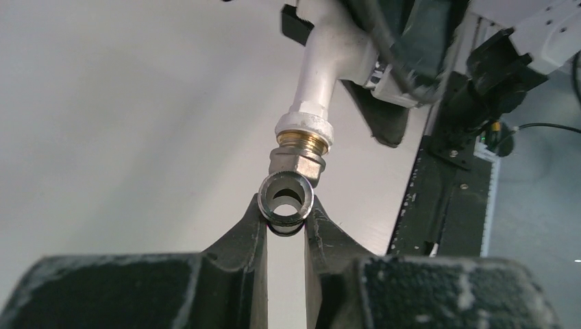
From the spot at pixel (567, 271), how far is the spot at pixel (429, 243), in millimeters? 205 mm
the spot at pixel (142, 301) or the spot at pixel (429, 243) nearer to camera the spot at pixel (142, 301)
Which is closest to the camera between the spot at pixel (146, 118) and the spot at pixel (202, 35)? the spot at pixel (146, 118)
Camera-to-spot at pixel (501, 223) range, in millimeters? 427 mm
So how far away from us is the spot at pixel (564, 210) in this picture, in millimeters? 456 mm
From the camera, how far is the spot at pixel (567, 271), in millimeters? 410 mm
What's the as-the-crow-flies distance from the spot at pixel (564, 210) to the spot at pixel (202, 35), in millimeters? 646 mm
Find the real distance, not the image one, between the spot at pixel (501, 223) and the spot at pixel (146, 118). Report lengths in millimeters. 532 mm
